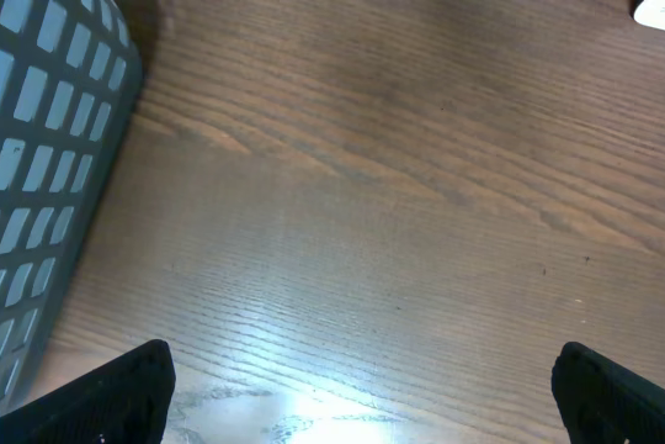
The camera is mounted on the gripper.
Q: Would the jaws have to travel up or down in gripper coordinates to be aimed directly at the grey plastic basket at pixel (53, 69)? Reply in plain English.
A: To aim directly at the grey plastic basket at pixel (53, 69), the end effector must shift, in its own frame, up.
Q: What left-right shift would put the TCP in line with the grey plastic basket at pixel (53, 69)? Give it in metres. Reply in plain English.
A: The TCP must translate sideways to align with the grey plastic basket at pixel (53, 69), by 0.158 m to the left.
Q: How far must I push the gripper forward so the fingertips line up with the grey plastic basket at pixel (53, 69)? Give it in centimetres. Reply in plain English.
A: Only counting the approach direction, the grey plastic basket at pixel (53, 69) is forward of the fingertip plane by 14.6 cm.
